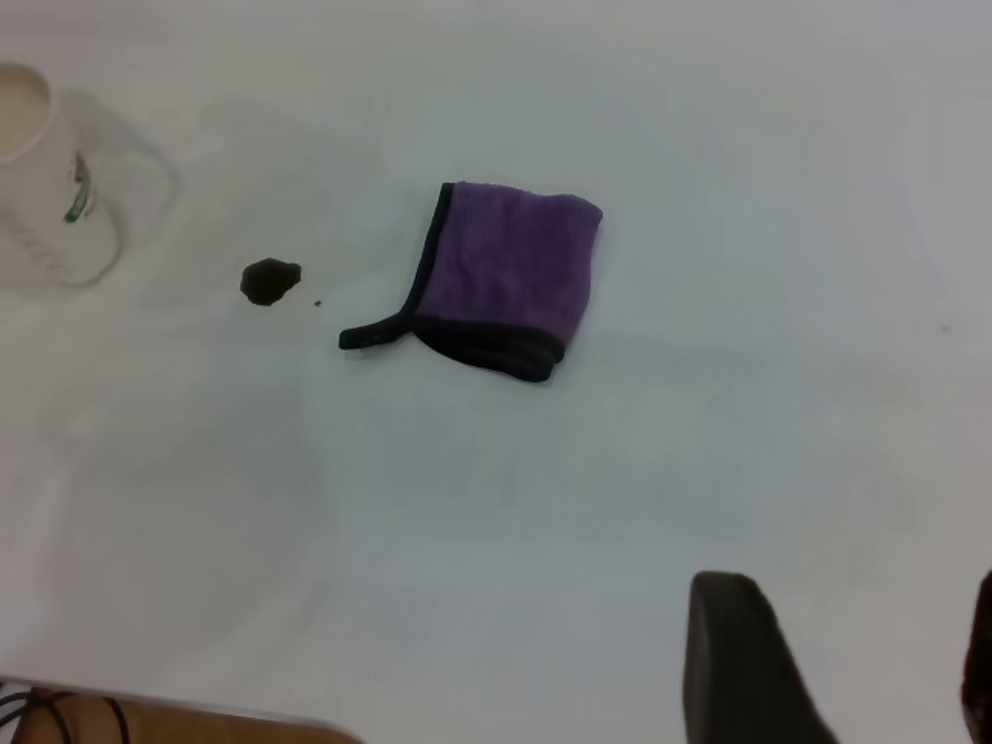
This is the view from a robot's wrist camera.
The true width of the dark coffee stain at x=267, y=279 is 3 centimeters.
